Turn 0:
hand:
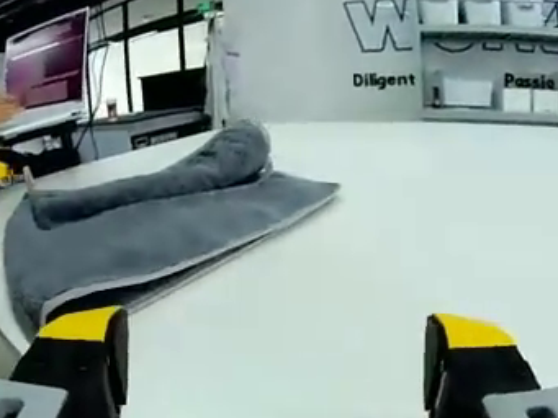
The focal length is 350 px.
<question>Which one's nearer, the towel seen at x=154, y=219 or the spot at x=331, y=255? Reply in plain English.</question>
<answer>the spot at x=331, y=255</answer>
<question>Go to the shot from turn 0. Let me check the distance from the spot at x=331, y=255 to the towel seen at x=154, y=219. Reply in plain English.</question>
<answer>Around 17.9 cm, point to point.</answer>
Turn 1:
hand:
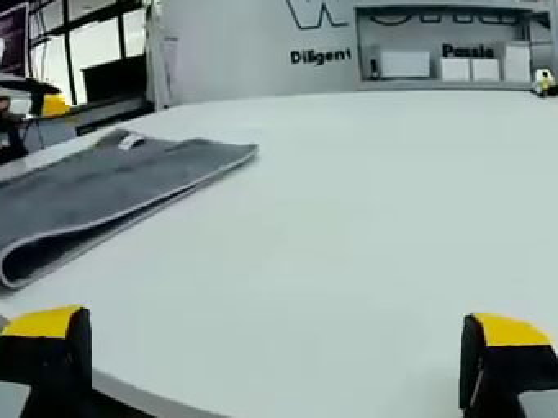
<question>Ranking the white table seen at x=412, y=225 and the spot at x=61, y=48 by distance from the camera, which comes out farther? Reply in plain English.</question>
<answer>The farther one is the spot at x=61, y=48.</answer>
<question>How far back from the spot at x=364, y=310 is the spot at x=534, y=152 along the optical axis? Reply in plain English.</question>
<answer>Something like 19.2 cm.</answer>
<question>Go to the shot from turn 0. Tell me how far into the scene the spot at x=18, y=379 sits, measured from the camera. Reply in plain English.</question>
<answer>Somewhere near 6.7 cm.</answer>
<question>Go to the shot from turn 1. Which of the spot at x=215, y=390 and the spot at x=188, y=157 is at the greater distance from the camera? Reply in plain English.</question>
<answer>Probably the spot at x=188, y=157.</answer>
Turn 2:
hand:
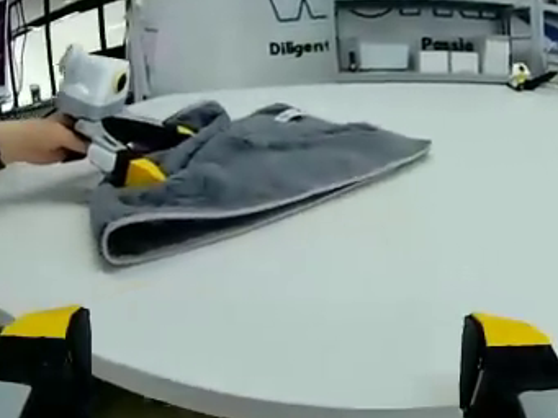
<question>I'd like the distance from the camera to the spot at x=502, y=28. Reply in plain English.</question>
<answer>Somewhere near 217.5 cm.</answer>
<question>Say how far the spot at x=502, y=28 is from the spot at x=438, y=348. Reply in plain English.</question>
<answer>I'd say 314.8 cm.</answer>
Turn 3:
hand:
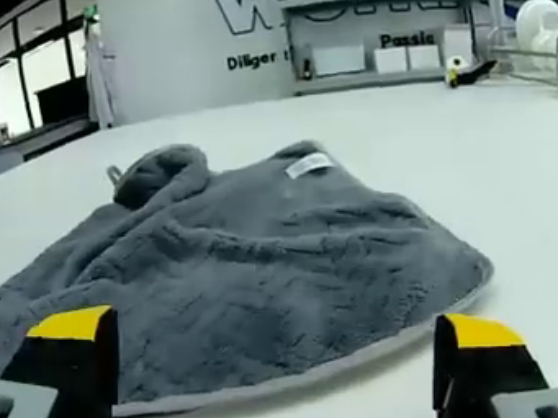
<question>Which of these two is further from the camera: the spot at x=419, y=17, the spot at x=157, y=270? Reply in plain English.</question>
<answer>It would be the spot at x=419, y=17.</answer>
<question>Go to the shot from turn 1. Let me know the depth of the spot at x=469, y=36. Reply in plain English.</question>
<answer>The depth is 226.9 cm.</answer>
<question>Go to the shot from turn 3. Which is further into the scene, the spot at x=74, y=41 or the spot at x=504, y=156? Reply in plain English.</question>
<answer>the spot at x=74, y=41</answer>
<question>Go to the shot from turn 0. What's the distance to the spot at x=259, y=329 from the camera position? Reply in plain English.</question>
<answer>It's 20.2 cm away.</answer>
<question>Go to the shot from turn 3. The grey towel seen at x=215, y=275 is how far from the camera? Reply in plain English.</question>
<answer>Looks like 22.8 cm.</answer>
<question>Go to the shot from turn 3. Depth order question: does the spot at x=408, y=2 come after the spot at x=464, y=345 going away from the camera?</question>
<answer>yep</answer>
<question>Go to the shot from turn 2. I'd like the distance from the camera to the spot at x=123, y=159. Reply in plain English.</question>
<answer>It's 28.9 cm away.</answer>
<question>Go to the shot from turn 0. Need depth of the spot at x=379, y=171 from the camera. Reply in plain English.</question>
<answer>Close to 52.6 cm.</answer>
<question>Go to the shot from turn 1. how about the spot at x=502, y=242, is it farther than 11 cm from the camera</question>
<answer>yep</answer>
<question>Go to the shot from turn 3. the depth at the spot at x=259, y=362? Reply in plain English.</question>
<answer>About 15.4 cm.</answer>
